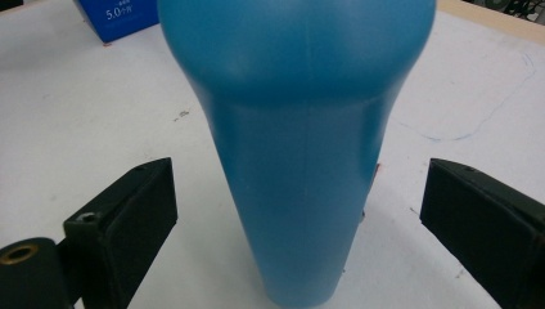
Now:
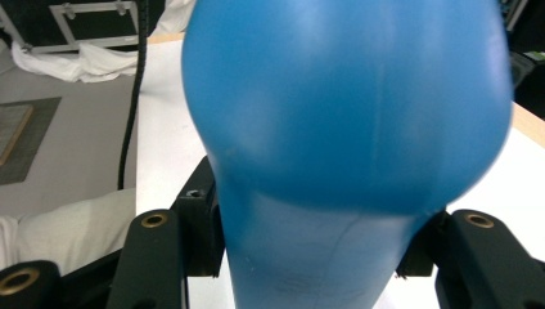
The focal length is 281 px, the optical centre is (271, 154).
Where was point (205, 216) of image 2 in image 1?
on the gripper
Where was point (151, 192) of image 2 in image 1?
[13, 178]
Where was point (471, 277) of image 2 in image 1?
on the gripper
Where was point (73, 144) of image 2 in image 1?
out of view
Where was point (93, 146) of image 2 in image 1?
out of view
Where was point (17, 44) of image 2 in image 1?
out of view
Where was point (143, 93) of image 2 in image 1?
out of view
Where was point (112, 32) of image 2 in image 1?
out of view
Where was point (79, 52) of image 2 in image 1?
out of view
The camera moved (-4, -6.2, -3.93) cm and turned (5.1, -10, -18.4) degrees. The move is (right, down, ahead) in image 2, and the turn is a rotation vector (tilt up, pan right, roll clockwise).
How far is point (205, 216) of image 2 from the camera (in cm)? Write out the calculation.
In image 1: it moves with the camera, so can't triangulate
Depth by eye: about 7.4 cm
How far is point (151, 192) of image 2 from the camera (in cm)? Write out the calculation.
In image 1: (13, 178)
Lens distortion: small
Without the rotation = (13, 178) rotated by (-5.1, 10, 18.4) degrees = (92, 133)
Shift in x = 92 - 151 = -59 px
Pixels from centre = 92 - 271 = -179 px
Depth = (focal length * move right - pixels from centre * move ahead) / shift = (281 * (-4) - (-179) * (-3.93)) / (-59) = (-1124 - 703.47) / (-59) = -1827.47 / (-59) = 31.0 cm
